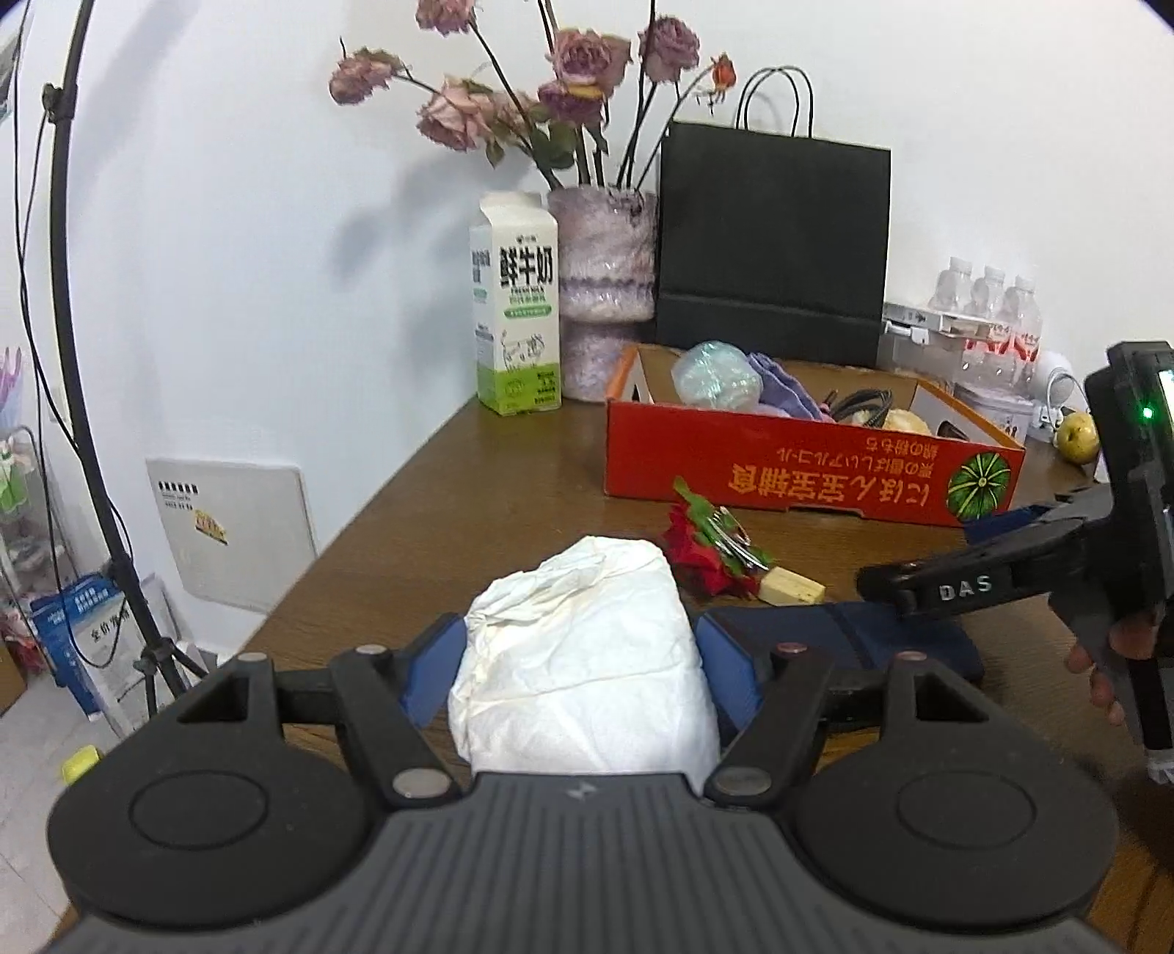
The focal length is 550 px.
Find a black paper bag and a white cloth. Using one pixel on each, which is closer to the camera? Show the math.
Black paper bag: at (772, 227), depth ≈ 50.7 cm
White cloth: at (580, 674), depth ≈ 12.5 cm
Comparison: 12.5 < 50.7
Closer: white cloth
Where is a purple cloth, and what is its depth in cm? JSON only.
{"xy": [784, 392], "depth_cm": 39.8}
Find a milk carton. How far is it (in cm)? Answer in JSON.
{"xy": [515, 233], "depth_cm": 49.0}
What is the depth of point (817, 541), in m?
0.334
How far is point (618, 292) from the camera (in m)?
0.543
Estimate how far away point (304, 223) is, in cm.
65.1
